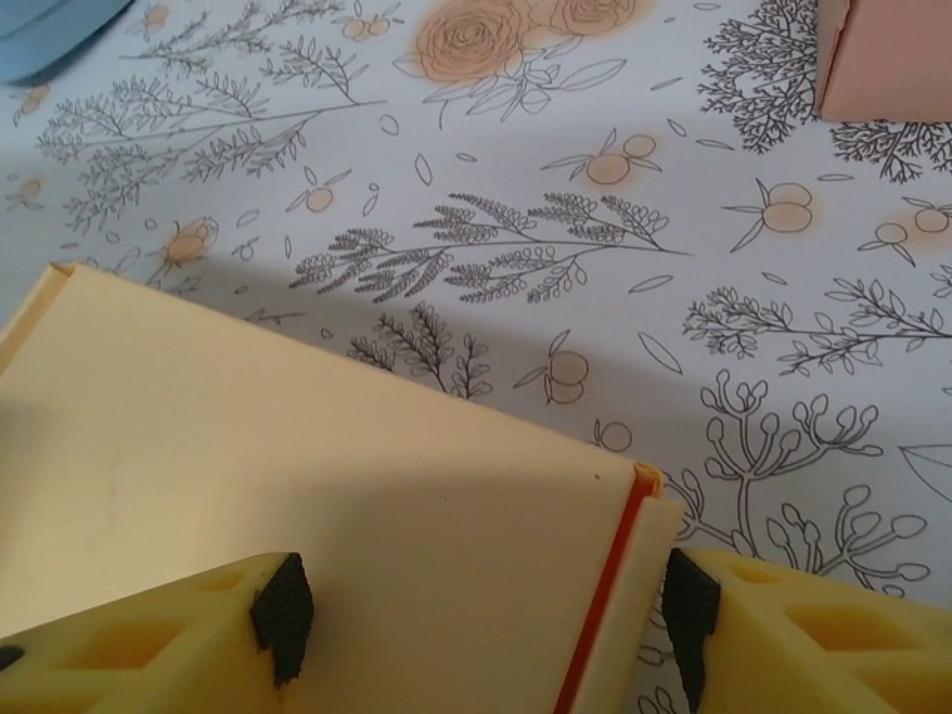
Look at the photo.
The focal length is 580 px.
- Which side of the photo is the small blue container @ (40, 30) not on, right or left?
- right
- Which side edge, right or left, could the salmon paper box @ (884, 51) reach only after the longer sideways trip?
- left
